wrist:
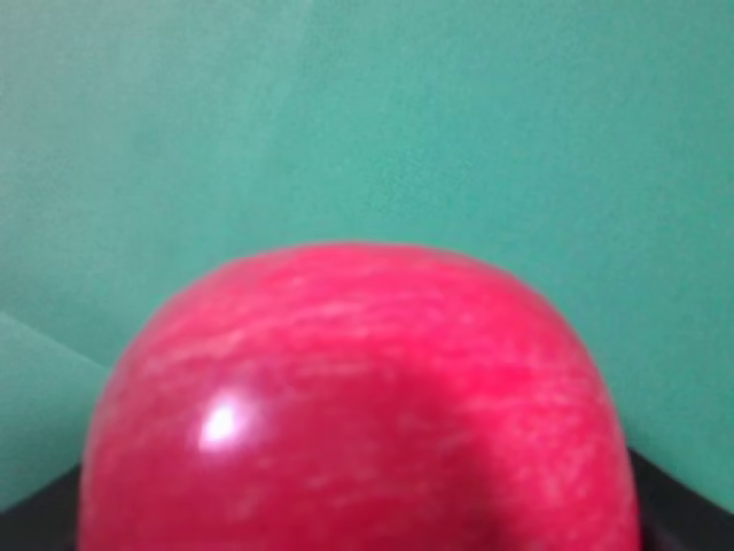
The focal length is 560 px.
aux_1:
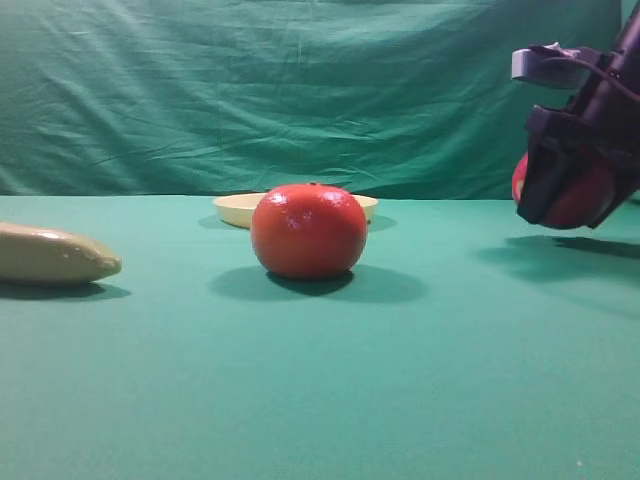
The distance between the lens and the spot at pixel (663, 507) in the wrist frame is 7.8 cm.
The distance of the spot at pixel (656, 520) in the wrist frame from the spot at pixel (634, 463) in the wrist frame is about 1.0 cm.
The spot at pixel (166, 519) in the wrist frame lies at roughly 6.1 cm from the camera.
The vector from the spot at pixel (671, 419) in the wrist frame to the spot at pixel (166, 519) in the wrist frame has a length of 10.1 cm.
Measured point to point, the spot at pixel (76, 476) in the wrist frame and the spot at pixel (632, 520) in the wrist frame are 7.6 cm apart.
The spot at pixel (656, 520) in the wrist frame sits 7.8 cm from the camera.
